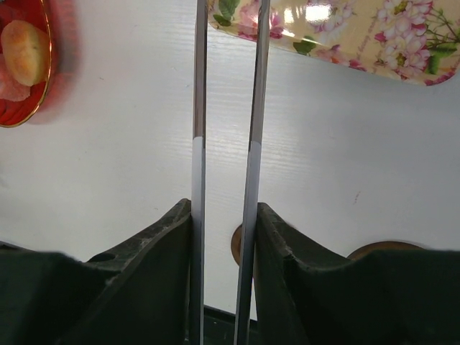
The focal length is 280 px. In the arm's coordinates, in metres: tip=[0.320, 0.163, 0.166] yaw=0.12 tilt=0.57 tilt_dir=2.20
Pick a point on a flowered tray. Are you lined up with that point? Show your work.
Flowered tray: at (403, 39)
Where the gripper would land: (271, 134)
Error right in the image ~ 0.102 m
Error up in the image ~ 0.086 m
Image right, in the arm's axes = (cos(yaw), sin(yaw)) = (cos(0.12), sin(0.12)) = (0.993, 0.120)
Image up, in the arm's axes = (-sin(yaw), cos(yaw)) = (-0.120, 0.993)
Move = error right * image right + error up * image up = 0.102 * (0.993, 0.120) + 0.086 * (-0.120, 0.993) = (0.091, 0.098) m
New position = tip + move = (0.320, 0.163) + (0.091, 0.098) = (0.411, 0.261) m
Distance to move = sqrt(0.091**2 + 0.098**2) = 0.134 m
Lined up (within 0.02 m)? 0.134 >= 0.02, so no
